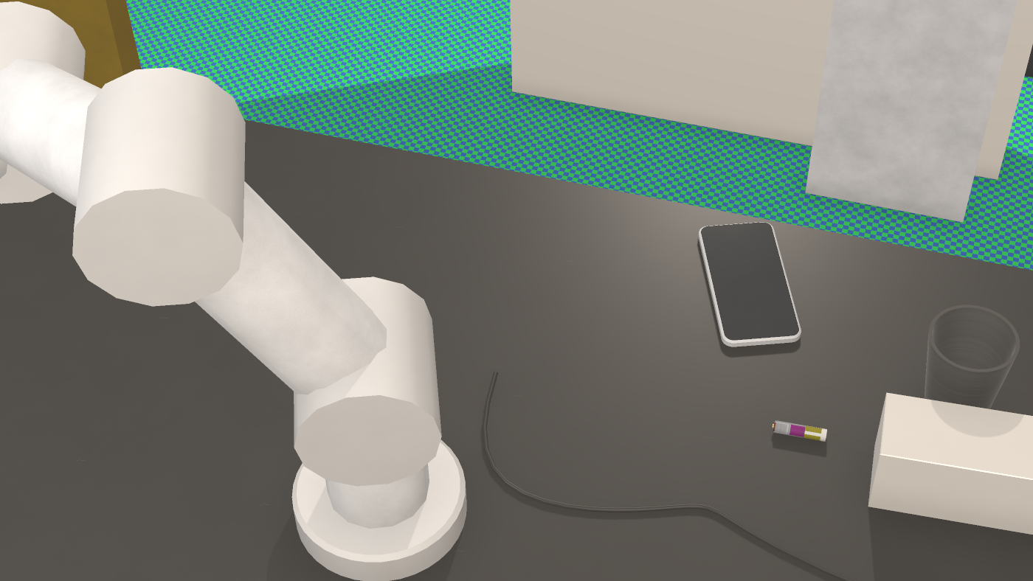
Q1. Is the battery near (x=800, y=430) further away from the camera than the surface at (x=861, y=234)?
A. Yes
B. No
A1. B

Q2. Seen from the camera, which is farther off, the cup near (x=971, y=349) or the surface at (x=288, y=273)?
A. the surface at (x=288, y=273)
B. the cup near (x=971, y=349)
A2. B

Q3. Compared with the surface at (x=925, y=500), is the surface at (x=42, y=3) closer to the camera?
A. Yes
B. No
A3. B

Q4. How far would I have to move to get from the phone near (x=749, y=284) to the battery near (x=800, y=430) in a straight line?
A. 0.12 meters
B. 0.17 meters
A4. B

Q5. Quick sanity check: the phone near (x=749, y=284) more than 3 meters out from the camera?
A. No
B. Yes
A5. A

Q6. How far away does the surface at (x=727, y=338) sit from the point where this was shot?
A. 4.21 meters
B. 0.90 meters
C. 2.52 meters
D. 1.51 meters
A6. D

